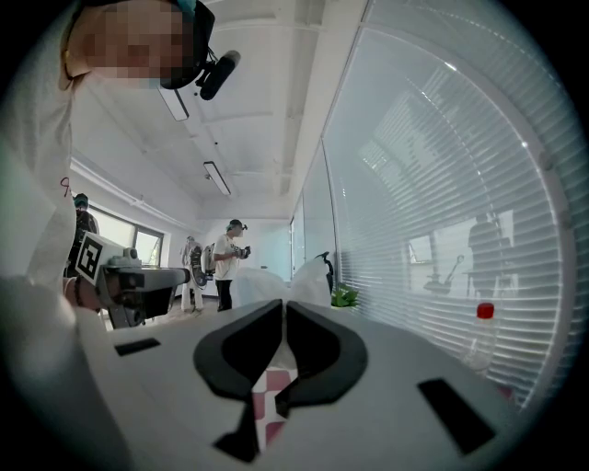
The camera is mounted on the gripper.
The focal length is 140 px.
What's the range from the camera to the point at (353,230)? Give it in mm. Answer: about 838 millimeters
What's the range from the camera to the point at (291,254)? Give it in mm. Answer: about 4229 millimeters
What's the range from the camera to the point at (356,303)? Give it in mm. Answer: about 665 millimeters
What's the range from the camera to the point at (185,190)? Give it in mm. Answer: about 3444 millimeters
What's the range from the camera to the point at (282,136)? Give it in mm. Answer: about 2327 millimeters
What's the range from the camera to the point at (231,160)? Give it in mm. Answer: about 2939 millimeters
